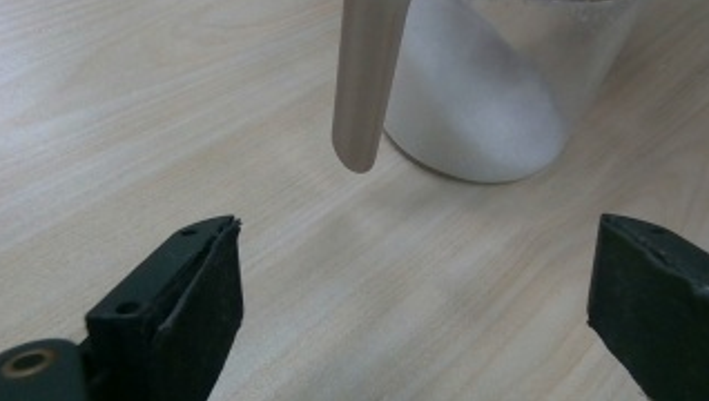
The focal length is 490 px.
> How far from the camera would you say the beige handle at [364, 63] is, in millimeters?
Maybe 122 mm.
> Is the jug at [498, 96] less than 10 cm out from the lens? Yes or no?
no
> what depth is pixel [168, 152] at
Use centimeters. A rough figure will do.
It's about 18 cm away.
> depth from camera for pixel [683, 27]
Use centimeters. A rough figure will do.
Approximately 25 cm.
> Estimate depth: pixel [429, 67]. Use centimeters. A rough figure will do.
Maybe 15 cm.
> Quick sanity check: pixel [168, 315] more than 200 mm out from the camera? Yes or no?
no
